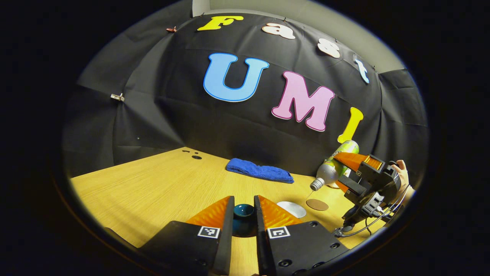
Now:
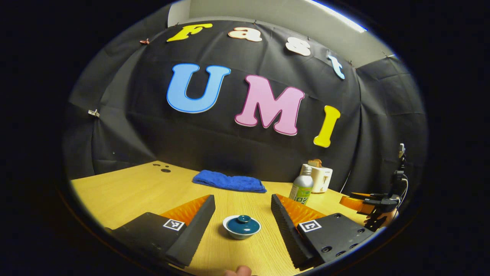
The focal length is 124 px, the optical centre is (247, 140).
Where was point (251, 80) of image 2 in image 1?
[288, 76]
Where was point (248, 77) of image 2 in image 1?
[285, 73]
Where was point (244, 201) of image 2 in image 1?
[277, 190]
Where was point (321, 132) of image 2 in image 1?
[345, 131]
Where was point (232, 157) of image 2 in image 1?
[264, 147]
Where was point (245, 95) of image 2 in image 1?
[283, 90]
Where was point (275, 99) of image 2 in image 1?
[309, 96]
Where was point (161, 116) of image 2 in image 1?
[195, 103]
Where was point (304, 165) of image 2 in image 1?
[325, 161]
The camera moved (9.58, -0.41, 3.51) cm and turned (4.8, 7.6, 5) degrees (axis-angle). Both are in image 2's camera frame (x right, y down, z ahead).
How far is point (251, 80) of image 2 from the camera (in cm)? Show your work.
Match in image 1: (288, 76)
Lens distortion: too large to triangulate
Depth by eye ≈ 62.5 cm
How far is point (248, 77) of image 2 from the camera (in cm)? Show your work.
Match in image 1: (285, 73)
Lens distortion: too large to triangulate
Depth by eye ≈ 61.9 cm
